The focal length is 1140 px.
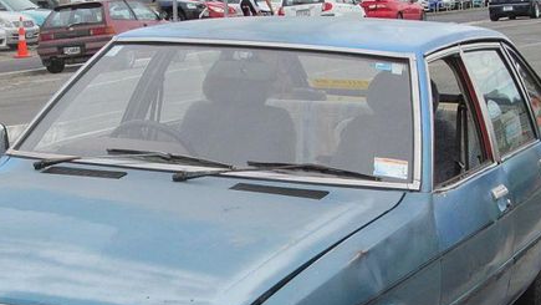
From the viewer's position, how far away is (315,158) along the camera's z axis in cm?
440

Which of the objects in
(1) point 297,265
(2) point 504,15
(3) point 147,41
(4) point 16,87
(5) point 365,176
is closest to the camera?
(1) point 297,265

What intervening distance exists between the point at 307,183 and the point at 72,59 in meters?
20.2

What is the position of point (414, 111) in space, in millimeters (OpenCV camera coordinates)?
(562, -161, 4493)

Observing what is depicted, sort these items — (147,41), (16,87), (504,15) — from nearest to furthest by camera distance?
(147,41)
(16,87)
(504,15)

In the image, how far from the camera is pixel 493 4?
45.9 meters

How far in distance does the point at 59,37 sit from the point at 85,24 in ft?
2.04

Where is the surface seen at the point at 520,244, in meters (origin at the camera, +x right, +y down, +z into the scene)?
(1.11, 0.41, 5.20)

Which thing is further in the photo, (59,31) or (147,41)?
(59,31)

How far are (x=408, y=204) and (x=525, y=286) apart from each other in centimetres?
158

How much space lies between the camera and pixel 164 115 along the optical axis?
4.91 metres

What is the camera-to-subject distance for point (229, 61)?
4.83m

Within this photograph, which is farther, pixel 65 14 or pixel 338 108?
pixel 65 14

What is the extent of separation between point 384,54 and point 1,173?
1630mm

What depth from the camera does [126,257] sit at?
3.44 m

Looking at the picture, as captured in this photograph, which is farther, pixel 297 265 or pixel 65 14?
pixel 65 14

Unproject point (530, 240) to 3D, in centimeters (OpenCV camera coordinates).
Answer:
(120, 41, 538)

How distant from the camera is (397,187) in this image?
166 inches

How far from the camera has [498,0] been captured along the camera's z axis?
45858mm

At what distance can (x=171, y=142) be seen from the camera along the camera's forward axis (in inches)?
181

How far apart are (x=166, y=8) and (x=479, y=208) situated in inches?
1290

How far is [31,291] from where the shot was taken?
10.8 ft

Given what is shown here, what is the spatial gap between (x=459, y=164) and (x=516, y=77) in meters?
1.27
